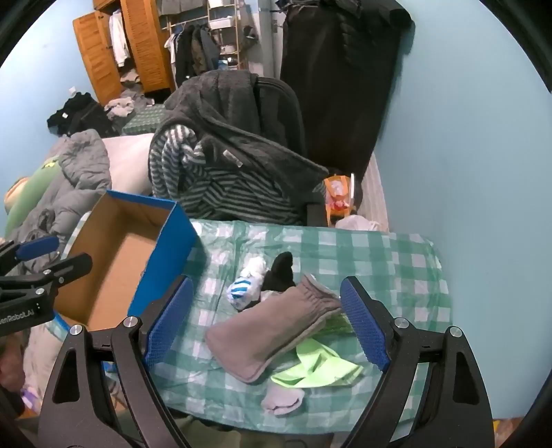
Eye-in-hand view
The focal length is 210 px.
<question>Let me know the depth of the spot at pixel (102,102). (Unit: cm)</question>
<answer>It's roughly 154.9 centimeters from the lens.</answer>
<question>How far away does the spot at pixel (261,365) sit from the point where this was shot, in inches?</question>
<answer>Somewhere near 10.6 inches.</answer>
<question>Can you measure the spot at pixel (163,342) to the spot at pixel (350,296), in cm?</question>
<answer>They're about 9.2 centimeters apart.</answer>
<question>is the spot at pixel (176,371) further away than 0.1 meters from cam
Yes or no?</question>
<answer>yes</answer>
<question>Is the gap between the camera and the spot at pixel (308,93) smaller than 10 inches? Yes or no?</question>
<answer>no</answer>
